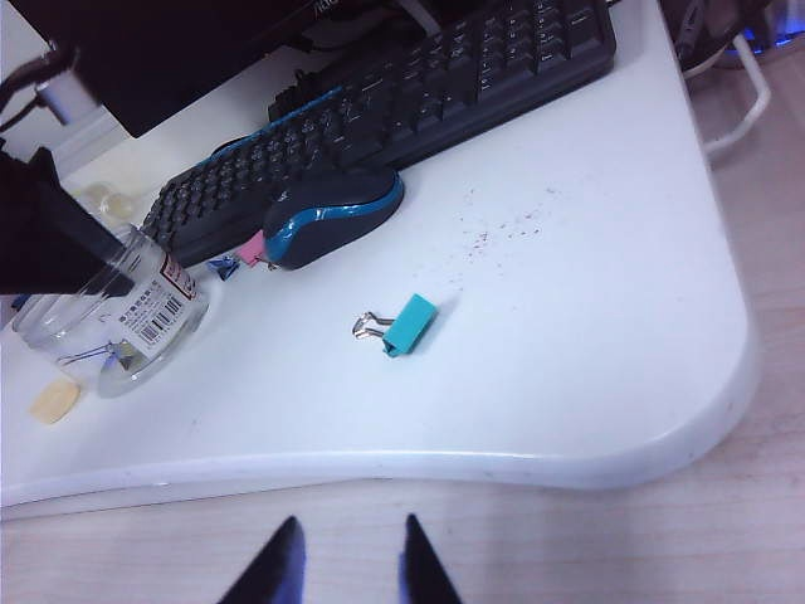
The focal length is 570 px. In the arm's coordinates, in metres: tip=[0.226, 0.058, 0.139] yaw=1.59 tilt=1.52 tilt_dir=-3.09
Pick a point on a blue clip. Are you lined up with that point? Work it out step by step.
Blue clip: at (409, 326)
Going straight down, the gripper lands: below the image
Error right in the image ~ -0.025 m
Error up in the image ~ 0.135 m
Image right, in the arm's axes = (cos(yaw), sin(yaw)) = (cos(1.59), sin(1.59)) = (-0.019, 1.000)
Image up, in the arm's axes = (-sin(yaw), cos(yaw)) = (-1.000, -0.019)
Move = error right * image right + error up * image up = -0.025 * (-0.019, 1.000) + 0.135 * (-1.000, -0.019) = (-0.135, -0.028) m
Target = tip + move = (0.226, 0.058) + (-0.135, -0.028) = (0.091, 0.030) m
Length of the move = sqrt((-0.135)**2 + (-0.028)**2) = 0.138 m
Lined up (within 0.02 m)? 0.138 >= 0.02, so no
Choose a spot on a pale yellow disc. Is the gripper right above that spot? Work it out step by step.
Pale yellow disc: at (57, 399)
Going straight down, the gripper lands: below the image
Error right in the image ~ -0.320 m
Error up in the image ~ 0.235 m
Image right, in the arm's axes = (cos(yaw), sin(yaw)) = (cos(1.59), sin(1.59)) = (-0.019, 1.000)
Image up, in the arm's axes = (-sin(yaw), cos(yaw)) = (-1.000, -0.019)
Move = error right * image right + error up * image up = -0.320 * (-0.019, 1.000) + 0.235 * (-1.000, -0.019) = (-0.229, -0.324) m
Target = tip + move = (0.226, 0.058) + (-0.229, -0.324) = (-0.003, -0.266) m
Length of the move = sqrt((-0.229)**2 + (-0.324)**2) = 0.397 m
Lined up (within 0.02 m)? 0.397 >= 0.02, so no
